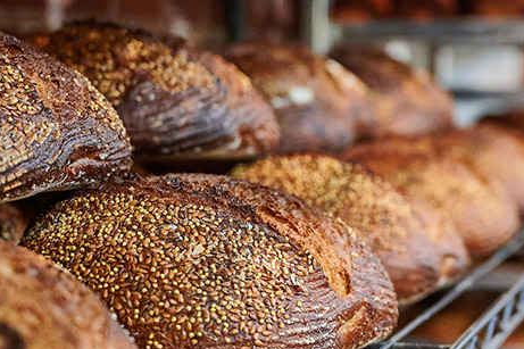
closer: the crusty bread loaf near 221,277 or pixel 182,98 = crusty bread loaf near 221,277
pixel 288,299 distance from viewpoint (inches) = 33
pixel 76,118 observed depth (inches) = 34
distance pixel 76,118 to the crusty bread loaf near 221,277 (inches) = 6
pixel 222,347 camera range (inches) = 32
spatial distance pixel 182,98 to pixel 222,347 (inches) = 10
